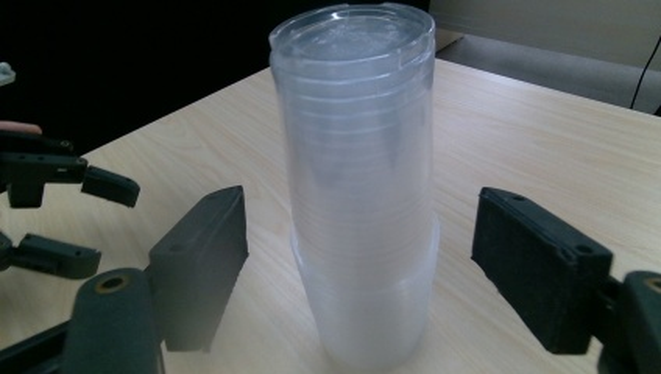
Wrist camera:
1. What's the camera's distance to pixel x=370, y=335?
17.0 cm.
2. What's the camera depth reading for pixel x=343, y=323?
16.8 cm.
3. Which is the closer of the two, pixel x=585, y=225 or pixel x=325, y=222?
Pixel x=325, y=222.
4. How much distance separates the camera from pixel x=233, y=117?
44.6 cm.
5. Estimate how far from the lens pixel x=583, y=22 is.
128.0 cm.
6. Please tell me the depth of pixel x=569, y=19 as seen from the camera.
130.4 cm.
